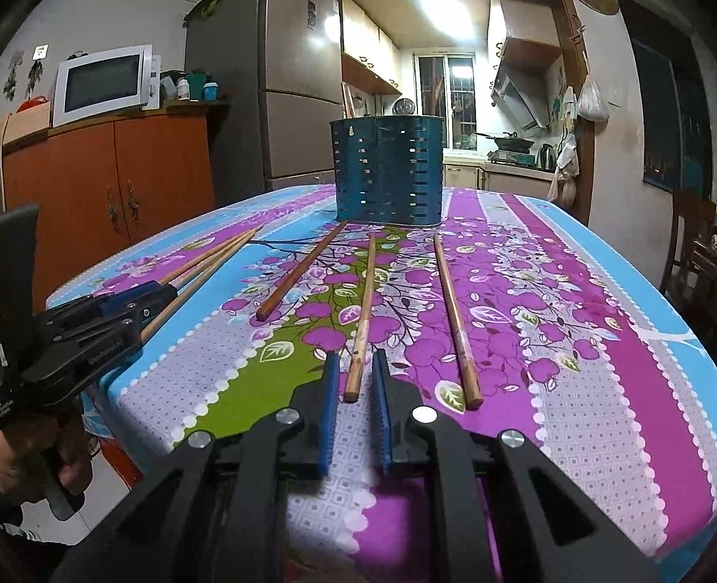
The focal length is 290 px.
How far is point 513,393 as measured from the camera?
0.11m

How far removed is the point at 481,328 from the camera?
0.509 ft

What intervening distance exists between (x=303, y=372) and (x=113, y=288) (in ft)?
0.91

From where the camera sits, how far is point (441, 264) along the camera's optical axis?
22.8cm

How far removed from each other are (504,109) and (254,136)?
9.901 ft

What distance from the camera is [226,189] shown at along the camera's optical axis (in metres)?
1.08

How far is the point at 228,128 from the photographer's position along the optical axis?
953 mm

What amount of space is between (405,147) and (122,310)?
0.32 metres

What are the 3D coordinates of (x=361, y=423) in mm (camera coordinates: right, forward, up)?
(1, 105, -52)

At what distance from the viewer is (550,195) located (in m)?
1.26

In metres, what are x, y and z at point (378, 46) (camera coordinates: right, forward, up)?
(0.208, 2.070, 2.435)

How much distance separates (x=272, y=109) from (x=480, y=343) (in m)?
1.07

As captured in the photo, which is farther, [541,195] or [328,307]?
[541,195]

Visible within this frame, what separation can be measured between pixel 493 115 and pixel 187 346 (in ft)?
12.17

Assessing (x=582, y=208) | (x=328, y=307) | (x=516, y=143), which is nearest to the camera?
(x=328, y=307)

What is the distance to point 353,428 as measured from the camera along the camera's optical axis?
103 mm

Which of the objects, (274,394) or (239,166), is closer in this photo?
(274,394)

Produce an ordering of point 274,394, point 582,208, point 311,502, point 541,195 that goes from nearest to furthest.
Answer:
point 311,502 < point 274,394 < point 582,208 < point 541,195

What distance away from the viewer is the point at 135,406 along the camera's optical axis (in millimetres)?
104

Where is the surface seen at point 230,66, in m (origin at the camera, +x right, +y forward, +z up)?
(-0.522, 0.818, 0.923)

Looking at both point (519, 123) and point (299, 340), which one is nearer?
point (299, 340)

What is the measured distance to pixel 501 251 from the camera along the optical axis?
26.8 centimetres

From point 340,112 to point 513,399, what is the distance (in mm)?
1473
